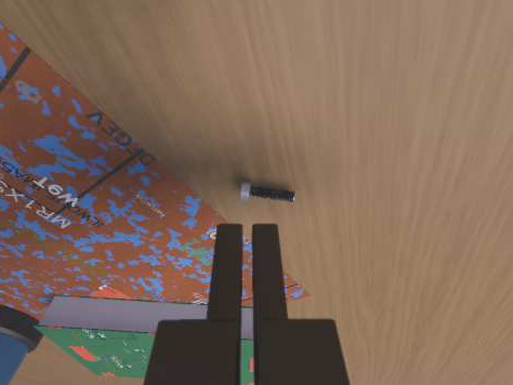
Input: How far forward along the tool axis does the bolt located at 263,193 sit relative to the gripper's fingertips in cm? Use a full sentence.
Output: The forward offset of the bolt located at 263,193 from the gripper's fingertips along the gripper's pointing direction is 3.0 centimeters.
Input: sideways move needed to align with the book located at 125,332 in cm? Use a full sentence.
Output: The lateral offset of the book located at 125,332 from the gripper fingertips is 9.8 centimeters left.
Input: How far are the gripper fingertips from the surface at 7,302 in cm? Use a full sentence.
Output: The distance from the fingertips to the surface at 7,302 is 28.0 centimeters.
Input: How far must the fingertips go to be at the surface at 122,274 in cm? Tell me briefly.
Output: Distance from the fingertips to the surface at 122,274: 14.6 centimeters.
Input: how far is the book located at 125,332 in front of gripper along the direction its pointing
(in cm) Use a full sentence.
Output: The approach-axis offset between the TCP and the book located at 125,332 is 2.2 centimeters.
